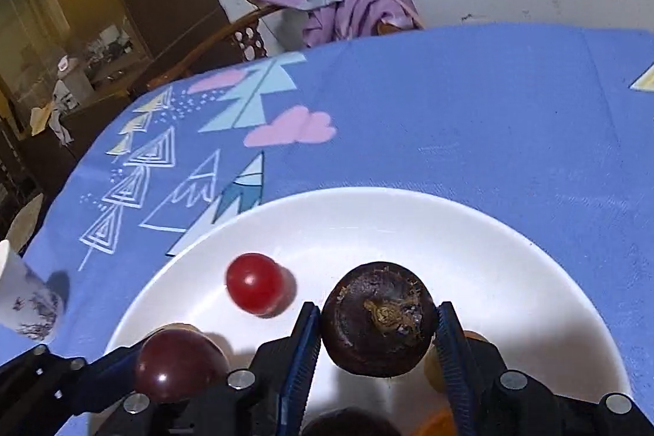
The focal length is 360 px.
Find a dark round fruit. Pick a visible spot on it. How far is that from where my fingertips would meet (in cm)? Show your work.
Where the fingertips would meet: pixel (382, 320), depth ≈ 12.9 cm
Dark round fruit: pixel (377, 325), depth ≈ 11.0 cm
Ahead = object depth - fingertip depth = 11.0 - 12.9 = -1.9 cm
Right of the fingertips ≈ -0.2 cm
Down from the fingertips ≈ -0.4 cm
Straight-line distance = sqrt(ahead^2 + right^2 + down^2) = sqrt((-1.9)^2 + (-0.2)^2 + (-0.4)^2) = 2.0 cm
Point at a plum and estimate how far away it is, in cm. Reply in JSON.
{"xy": [174, 364], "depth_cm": 10.1}
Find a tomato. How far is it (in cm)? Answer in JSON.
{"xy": [254, 291], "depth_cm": 16.8}
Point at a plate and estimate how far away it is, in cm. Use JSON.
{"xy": [523, 266], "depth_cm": 14.8}
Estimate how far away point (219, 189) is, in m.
0.271
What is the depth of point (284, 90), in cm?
33.6
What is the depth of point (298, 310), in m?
0.183
